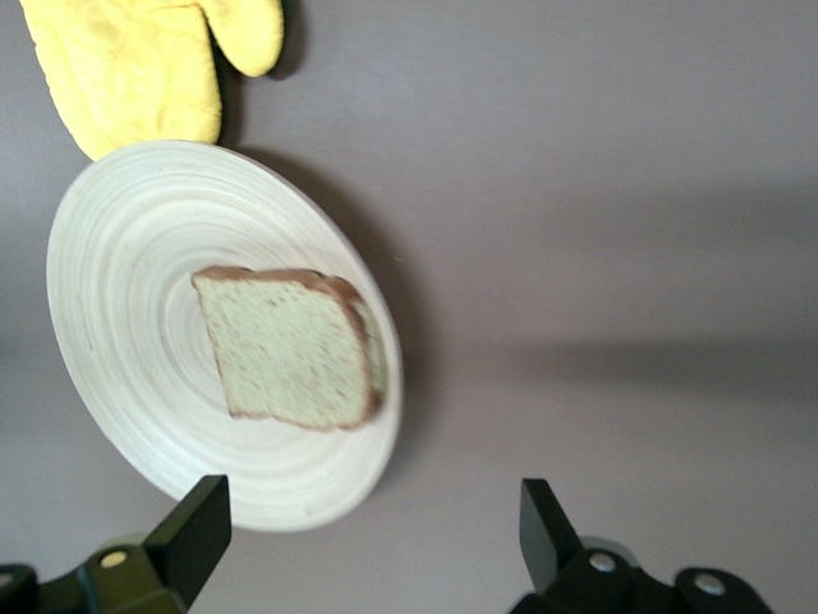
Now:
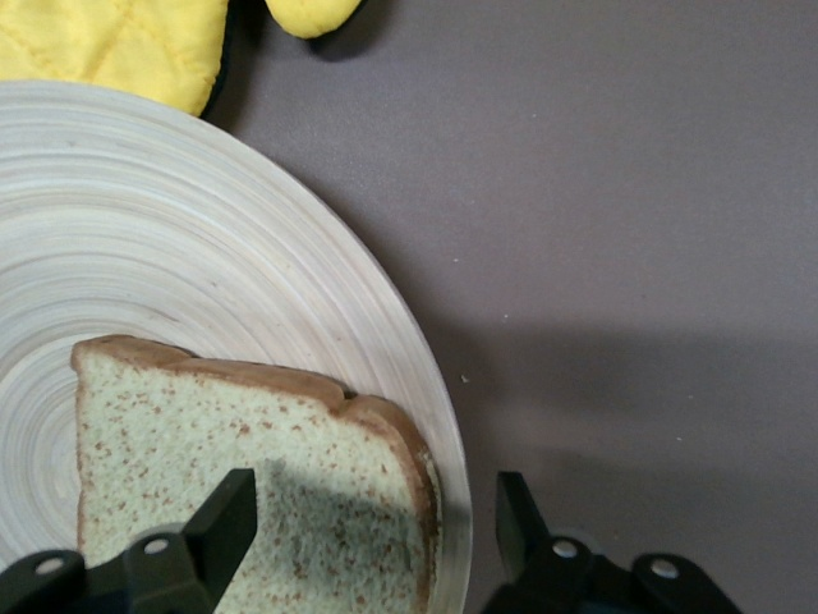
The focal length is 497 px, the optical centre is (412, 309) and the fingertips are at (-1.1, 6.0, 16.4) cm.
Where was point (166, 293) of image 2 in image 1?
[228, 239]
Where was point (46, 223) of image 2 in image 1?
[162, 212]
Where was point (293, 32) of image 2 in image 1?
[250, 75]
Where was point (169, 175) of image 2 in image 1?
[208, 177]
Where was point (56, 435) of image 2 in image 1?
[198, 323]
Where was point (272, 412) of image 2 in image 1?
[283, 292]
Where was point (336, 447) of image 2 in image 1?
[313, 305]
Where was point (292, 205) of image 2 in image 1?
[267, 183]
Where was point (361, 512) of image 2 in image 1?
[331, 336]
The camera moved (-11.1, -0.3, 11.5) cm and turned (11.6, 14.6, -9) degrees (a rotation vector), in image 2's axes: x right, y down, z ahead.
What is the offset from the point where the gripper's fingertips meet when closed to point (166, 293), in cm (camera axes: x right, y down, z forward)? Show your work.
Same point in image 1: (228, 239)
Lens distortion: small
Corrected for the turn = (228, 239) rotated by (-11.6, -14.6, 9) degrees = (77, 295)
Shift in x = 77 − 166 = -89 px
Pixels from centre = 77 − 412 = -335 px
Depth = (focal length × move right − pixels from centre × move ahead) / shift = (497 × (-11.1) − (-335) × 11.5) / (-89) = (-5516.7 − (-3852.5)) / (-89) = -1664.2 / (-89) = 18.7 cm
Right of the camera = (x − centre x) × depth / focal length = (166 − 412) × 18.7 / 497 = -9.3 cm
Down from the camera = (y − centre y) × depth / focal length = (293 − 309) × 18.7 / 497 = -0.6 cm
Offset = (right, down, depth) − fingertips = (-9.3, -0.6, 18.7) − (-1.1, 6.0, 16.4) = (-8.2, -6.6, 2.3) cm
Is that point where the fingertips would close? no
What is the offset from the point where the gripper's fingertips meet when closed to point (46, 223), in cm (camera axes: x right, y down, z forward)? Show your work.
Same point in image 1: (162, 212)
Lens distortion: small
Corrected for the turn = (162, 212) rotated by (-11.6, -14.6, 9) degrees = (2, 252)
Shift in x = 2 − 46 = -44 px
Pixels from centre = 2 − 412 = -410 px
Depth = (focal length × move right − pixels from centre × move ahead) / shift = (497 × (-11.1) − (-410) × 11.5) / (-44) = (-5516.7 − (-4715)) / (-44) = -801.7 / (-44) = 18.2 cm
Right of the camera ≈ -13.6 cm
Down from the camera ≈ -3.2 cm
Offset = (right, down, depth) − fingertips = (-13.6, -3.2, 18.2) − (-1.1, 6.0, 16.4) = (-12.5, -9.2, 1.8) cm
Is that point where the fingertips would close? no
